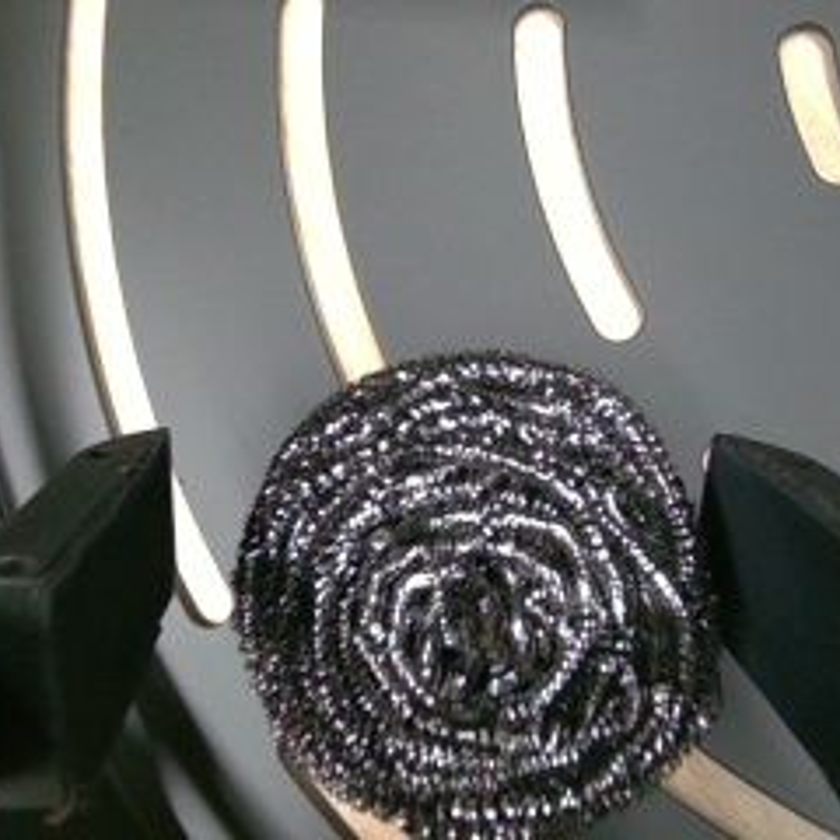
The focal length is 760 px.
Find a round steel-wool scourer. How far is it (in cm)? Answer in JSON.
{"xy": [477, 593], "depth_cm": 8.0}
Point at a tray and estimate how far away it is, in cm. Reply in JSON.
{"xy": [701, 211], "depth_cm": 11.7}
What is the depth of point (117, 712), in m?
0.08
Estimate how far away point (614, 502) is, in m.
0.08
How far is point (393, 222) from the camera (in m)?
0.12
